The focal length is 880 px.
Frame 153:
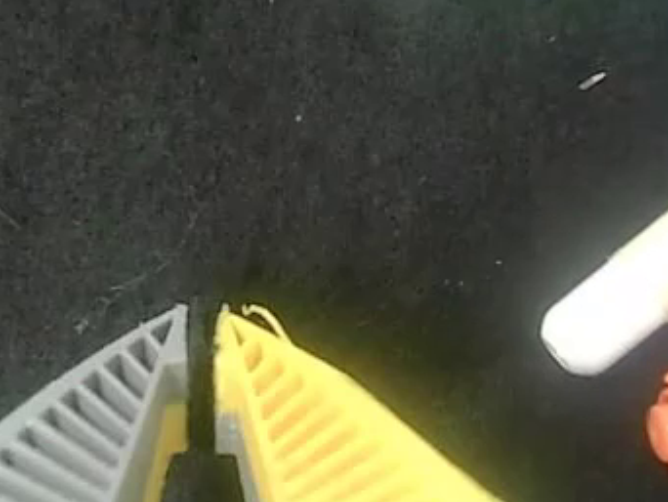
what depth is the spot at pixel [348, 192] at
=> Depth: 0.151m.
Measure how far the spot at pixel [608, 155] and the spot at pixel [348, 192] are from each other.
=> Looks like 0.045m.
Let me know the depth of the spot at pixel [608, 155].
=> I'd estimate 0.151m.
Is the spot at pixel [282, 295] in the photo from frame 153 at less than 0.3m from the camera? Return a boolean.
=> true
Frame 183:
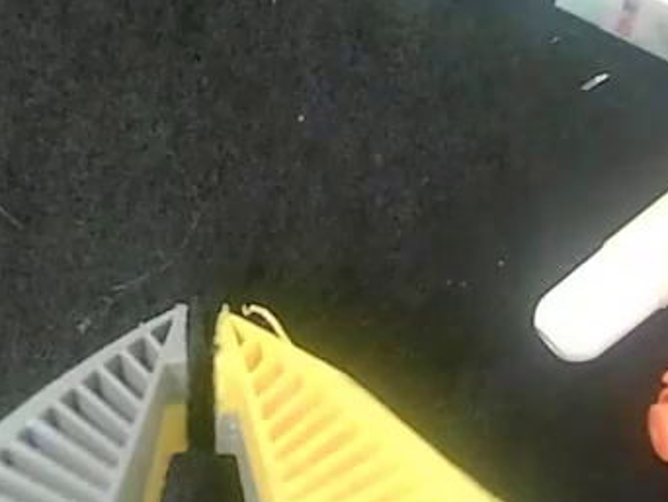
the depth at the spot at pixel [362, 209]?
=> 0.149m.
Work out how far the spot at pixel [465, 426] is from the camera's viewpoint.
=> I'd say 0.149m.
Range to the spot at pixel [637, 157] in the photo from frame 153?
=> Looks like 0.151m.
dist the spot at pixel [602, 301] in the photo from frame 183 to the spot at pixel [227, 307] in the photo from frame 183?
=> Roughly 0.061m in a straight line.
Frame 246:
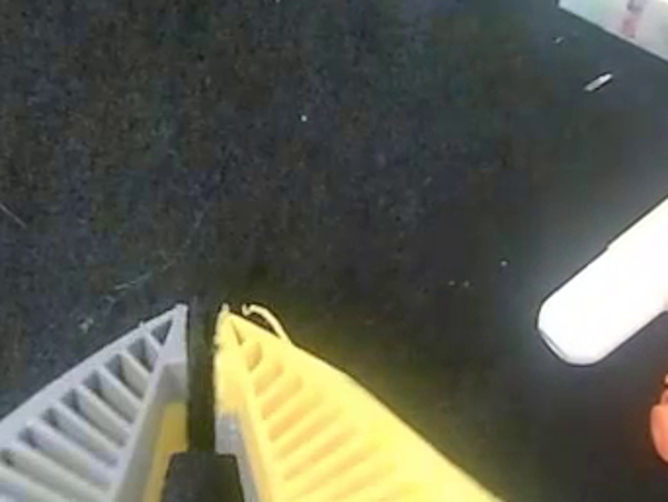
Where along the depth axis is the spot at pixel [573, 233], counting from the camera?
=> 0.145m from the camera.
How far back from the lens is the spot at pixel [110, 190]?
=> Roughly 0.153m.
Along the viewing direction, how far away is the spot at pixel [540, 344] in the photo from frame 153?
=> Close to 0.150m.
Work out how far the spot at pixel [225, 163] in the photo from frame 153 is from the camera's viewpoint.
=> Roughly 0.152m.
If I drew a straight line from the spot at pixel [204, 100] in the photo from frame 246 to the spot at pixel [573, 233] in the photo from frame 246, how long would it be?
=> ~0.066m
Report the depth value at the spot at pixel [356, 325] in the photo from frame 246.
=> Estimated at 0.149m.
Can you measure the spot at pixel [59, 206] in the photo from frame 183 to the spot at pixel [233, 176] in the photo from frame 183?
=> That's roughly 0.031m.
